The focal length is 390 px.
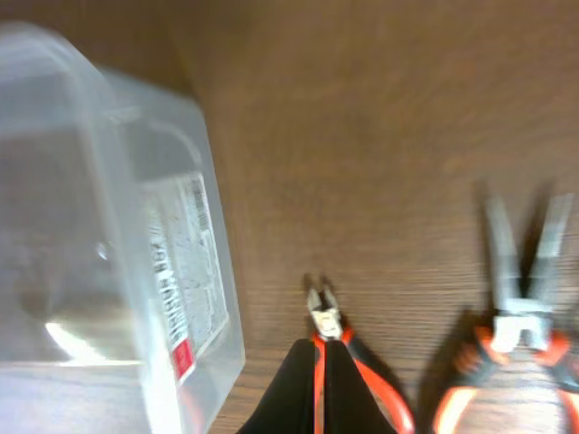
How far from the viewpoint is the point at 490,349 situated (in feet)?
0.622

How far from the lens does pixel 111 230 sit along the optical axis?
0.838 ft

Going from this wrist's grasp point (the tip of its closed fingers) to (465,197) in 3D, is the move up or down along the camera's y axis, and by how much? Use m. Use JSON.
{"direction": "up", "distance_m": 0.045}

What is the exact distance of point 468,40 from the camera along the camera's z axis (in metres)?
0.180

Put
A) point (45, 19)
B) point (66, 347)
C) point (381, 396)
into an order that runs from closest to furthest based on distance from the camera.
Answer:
point (381, 396) → point (45, 19) → point (66, 347)

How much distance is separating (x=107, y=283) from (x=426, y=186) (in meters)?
0.209

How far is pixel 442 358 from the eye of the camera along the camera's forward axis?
8.36 inches

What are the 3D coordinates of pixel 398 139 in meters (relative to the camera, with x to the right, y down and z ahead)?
(0.056, -0.040, 0.197)

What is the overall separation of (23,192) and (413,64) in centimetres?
25.5

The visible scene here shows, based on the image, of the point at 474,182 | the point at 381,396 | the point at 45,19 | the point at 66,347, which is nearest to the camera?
the point at 474,182

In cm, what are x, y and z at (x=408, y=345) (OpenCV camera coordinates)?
(6.7, 7.3, 21.6)

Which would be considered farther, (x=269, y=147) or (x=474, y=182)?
(x=269, y=147)

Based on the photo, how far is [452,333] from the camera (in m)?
0.208

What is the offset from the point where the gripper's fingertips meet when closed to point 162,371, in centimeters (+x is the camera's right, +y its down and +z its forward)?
(-5.3, 2.2, 5.1)

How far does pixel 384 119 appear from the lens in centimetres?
19.8

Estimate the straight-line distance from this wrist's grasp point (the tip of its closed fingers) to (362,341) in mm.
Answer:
139

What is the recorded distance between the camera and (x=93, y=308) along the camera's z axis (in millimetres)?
272

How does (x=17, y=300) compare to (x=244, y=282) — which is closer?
(x=244, y=282)

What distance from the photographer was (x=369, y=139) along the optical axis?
201 millimetres

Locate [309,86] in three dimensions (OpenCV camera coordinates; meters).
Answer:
(0.011, -0.069, 0.205)

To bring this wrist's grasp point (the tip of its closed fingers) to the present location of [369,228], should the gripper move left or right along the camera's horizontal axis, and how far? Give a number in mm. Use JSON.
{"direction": "right", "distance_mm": 37}

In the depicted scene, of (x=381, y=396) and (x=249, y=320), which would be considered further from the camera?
(x=249, y=320)

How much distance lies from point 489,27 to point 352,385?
7.14 inches

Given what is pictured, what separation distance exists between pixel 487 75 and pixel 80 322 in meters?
0.293

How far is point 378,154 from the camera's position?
0.661ft

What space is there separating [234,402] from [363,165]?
0.172m

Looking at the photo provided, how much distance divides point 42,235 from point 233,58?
175 mm
